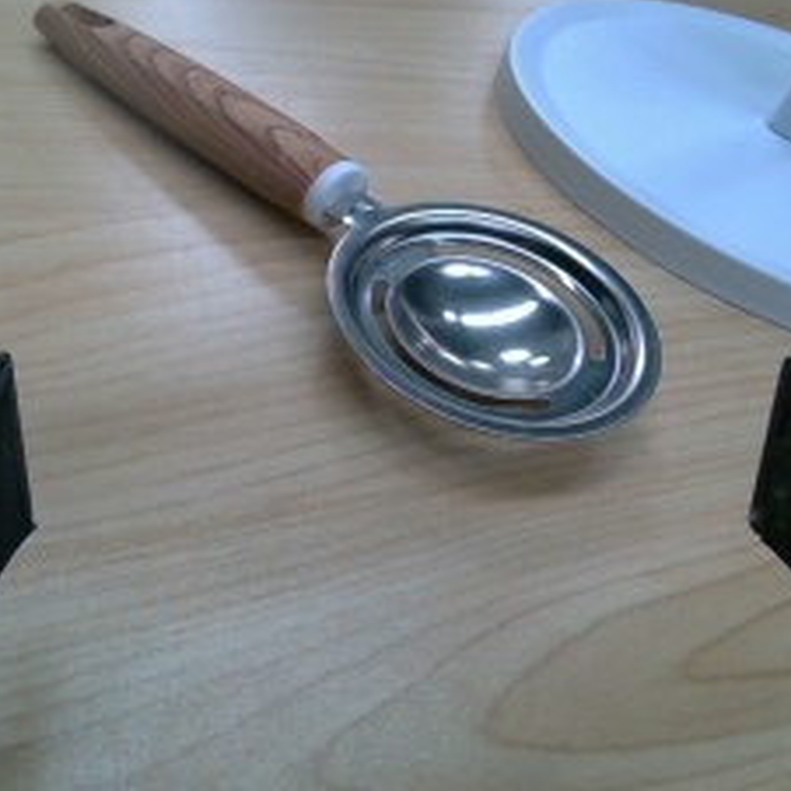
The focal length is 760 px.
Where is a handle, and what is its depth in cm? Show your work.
Location: (257, 145)
Opposite edges: (176, 139), (218, 74)
Apparent size = √((218 - 176)² + (139 - 74)²) = 77 px
Real size ≈ 2.0 cm
Depth = focal length · real size / apparent size = 760 · 2.0 / 77 = 19.7 cm
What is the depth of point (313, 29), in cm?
27.5
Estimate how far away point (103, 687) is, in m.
0.110
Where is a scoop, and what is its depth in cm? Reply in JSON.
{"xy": [488, 316], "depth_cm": 16.5}
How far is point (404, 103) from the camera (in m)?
0.248
